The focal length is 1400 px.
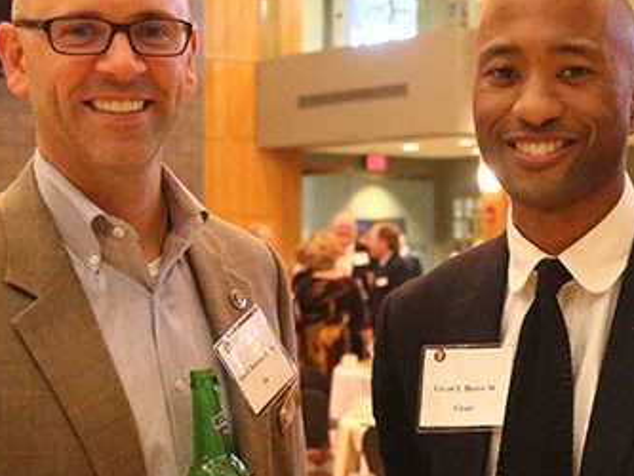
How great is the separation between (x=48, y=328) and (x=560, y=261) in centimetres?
60

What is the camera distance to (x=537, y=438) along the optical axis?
160cm

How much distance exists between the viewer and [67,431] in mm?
1649

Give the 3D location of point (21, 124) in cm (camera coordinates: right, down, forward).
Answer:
(-295, -114, 1513)

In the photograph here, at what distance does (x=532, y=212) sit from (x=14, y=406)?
627 millimetres

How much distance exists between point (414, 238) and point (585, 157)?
61.7ft

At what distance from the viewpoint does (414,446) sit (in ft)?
6.01

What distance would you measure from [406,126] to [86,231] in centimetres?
1352

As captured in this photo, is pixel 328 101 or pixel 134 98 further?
pixel 328 101

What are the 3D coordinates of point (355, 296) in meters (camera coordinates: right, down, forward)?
(0.25, 0.38, 9.27)

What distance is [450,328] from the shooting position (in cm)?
173

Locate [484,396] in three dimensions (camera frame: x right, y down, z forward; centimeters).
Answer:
(20, 19, 164)

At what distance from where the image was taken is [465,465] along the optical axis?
165 cm

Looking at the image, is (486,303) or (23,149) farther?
(23,149)

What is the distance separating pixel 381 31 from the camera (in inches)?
618

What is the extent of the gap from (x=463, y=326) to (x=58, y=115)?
0.55 metres

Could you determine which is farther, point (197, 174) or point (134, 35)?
point (197, 174)

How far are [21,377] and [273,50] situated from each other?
51.5 feet

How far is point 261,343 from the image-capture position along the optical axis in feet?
5.98

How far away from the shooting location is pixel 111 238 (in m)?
1.80

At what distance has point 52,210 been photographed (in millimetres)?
1799
